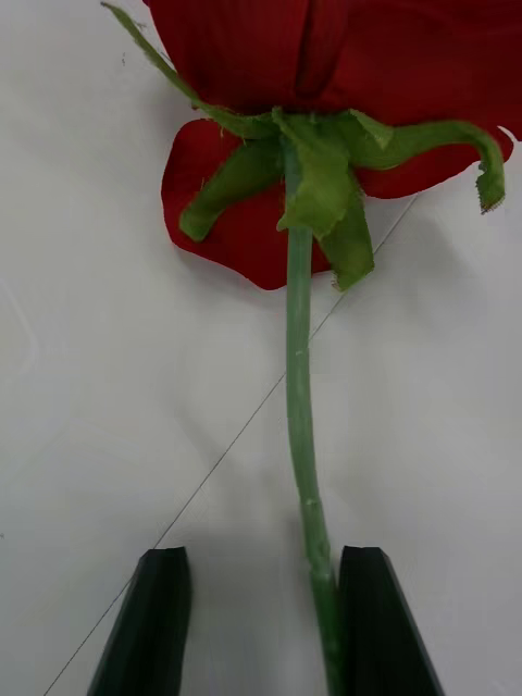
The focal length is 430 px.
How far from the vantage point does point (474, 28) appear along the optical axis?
0.228 ft

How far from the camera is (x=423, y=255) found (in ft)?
0.388

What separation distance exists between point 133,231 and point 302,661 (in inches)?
4.60

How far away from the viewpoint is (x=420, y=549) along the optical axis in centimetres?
10.7

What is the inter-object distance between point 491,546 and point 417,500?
0.022 metres

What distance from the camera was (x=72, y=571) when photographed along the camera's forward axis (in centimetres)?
10.2

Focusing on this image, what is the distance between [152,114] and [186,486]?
10.3 cm

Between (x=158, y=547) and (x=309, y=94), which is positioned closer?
(x=309, y=94)

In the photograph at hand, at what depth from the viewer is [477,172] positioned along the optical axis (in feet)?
0.402

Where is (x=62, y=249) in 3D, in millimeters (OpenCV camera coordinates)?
(-51, -27, 114)

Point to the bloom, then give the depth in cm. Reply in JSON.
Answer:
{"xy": [326, 65], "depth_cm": 6.7}

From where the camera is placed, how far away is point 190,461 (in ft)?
0.352

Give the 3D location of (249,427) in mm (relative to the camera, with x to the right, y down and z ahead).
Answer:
(-1, 20, 109)

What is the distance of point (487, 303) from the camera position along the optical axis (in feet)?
0.384

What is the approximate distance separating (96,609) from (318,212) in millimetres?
103

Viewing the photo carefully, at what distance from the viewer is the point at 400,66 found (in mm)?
72

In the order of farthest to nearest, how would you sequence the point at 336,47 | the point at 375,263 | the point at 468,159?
1. the point at 375,263
2. the point at 468,159
3. the point at 336,47
